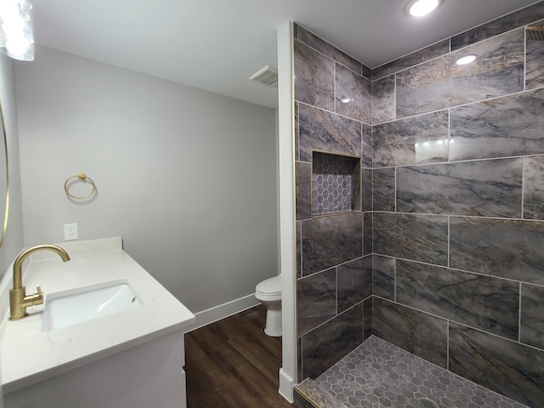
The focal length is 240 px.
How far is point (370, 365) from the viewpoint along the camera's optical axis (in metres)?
1.75

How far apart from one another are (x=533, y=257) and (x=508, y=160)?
0.57 meters

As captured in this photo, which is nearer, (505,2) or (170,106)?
(505,2)

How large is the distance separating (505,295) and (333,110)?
1.60 m

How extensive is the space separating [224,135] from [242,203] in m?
0.75

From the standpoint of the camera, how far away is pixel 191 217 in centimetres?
237

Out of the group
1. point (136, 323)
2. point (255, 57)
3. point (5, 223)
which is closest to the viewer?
point (136, 323)

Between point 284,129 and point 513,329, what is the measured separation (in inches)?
72.2

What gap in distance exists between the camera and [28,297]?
3.31 ft

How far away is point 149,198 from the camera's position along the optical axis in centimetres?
214

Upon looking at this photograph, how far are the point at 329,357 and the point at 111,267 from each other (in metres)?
1.59

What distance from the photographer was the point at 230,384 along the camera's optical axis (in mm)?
1683

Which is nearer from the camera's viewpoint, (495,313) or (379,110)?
(495,313)

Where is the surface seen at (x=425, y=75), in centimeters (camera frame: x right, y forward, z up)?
(111, 170, 92)

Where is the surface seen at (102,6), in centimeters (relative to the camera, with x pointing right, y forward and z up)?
(-90, 133, 106)

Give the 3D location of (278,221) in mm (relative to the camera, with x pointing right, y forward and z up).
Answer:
(91, 3050, -219)

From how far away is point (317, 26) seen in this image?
150cm

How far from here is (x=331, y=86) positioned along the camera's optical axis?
1.68 m

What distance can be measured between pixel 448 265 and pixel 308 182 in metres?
1.14

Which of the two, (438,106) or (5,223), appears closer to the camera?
(5,223)

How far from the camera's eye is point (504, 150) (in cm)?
140

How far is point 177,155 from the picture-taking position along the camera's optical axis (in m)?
2.27

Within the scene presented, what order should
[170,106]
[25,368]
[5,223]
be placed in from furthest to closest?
[170,106], [5,223], [25,368]
